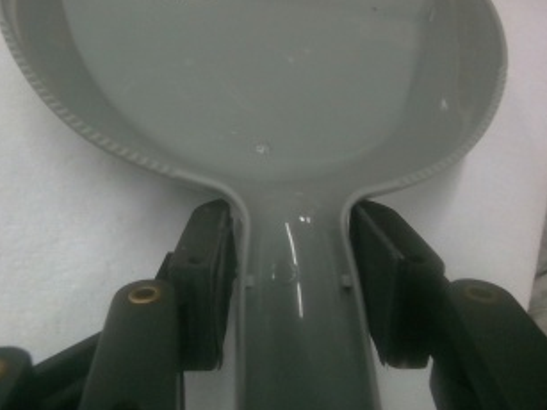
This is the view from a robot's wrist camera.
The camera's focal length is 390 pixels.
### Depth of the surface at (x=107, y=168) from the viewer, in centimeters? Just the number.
12.3

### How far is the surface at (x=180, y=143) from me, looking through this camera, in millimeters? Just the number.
129

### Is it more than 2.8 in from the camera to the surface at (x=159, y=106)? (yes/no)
yes

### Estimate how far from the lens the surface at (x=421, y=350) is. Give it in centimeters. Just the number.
7.6

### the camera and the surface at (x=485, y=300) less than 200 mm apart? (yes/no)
yes

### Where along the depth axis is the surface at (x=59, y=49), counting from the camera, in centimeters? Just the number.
12.9

